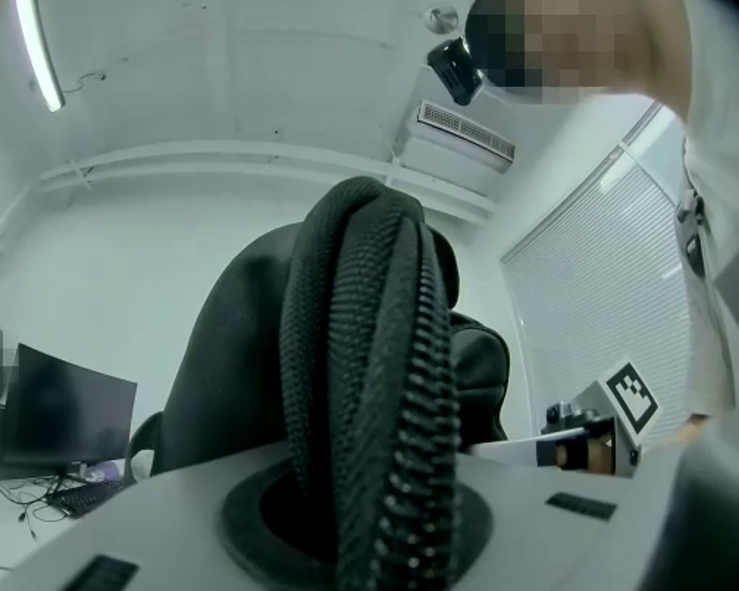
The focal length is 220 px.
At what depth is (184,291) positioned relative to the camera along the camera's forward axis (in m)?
1.109

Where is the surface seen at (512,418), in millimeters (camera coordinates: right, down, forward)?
(984, 787, 1244)

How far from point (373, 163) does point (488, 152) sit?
3.144 ft

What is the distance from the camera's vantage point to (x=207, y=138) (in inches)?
58.94

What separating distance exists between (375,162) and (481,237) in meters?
1.115

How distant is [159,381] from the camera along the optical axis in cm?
82.3

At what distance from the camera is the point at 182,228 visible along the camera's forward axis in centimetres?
132.6

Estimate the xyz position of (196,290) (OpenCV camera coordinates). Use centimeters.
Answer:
(-106.7, -6.0, 113.8)

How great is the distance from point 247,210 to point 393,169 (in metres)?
1.135

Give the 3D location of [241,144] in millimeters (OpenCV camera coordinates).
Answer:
(-842, -1079, 1259)

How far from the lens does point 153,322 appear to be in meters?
0.958

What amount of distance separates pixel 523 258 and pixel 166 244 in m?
2.549

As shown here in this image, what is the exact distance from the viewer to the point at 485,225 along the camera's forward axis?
1874mm

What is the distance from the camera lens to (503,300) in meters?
1.576

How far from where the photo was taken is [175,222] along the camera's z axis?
1332mm

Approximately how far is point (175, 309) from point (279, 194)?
1.234 meters

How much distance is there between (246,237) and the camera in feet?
4.697

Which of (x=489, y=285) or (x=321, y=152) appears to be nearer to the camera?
(x=321, y=152)

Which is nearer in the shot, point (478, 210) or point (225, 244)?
point (225, 244)

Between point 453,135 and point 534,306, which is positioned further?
point 453,135

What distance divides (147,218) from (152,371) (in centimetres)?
132.7
